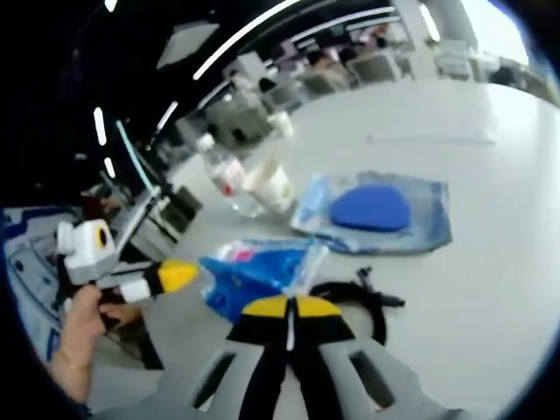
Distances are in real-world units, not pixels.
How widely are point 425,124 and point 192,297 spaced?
1.946ft

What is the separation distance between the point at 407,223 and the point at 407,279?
66 mm

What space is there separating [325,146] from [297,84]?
2553 mm

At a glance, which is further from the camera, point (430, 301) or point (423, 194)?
point (423, 194)

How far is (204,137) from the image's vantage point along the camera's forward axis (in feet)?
0.867

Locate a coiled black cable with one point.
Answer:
(354, 298)

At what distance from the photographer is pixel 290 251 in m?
0.156

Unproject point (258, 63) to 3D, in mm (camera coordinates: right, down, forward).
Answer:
(-664, -3387, 3163)

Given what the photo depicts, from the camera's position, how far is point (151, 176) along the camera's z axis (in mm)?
508

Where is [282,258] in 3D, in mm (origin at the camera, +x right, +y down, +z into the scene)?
(-5, 38, 152)

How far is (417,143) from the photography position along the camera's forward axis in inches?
10.62

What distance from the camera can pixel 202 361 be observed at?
7.00 inches

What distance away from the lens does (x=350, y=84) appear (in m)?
1.550

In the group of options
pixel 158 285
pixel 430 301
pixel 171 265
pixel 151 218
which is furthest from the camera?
pixel 151 218

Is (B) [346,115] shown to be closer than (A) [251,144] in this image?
Yes

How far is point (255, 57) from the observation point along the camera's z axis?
3.038 meters

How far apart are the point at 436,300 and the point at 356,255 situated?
0.107 meters

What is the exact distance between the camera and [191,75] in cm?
323.8
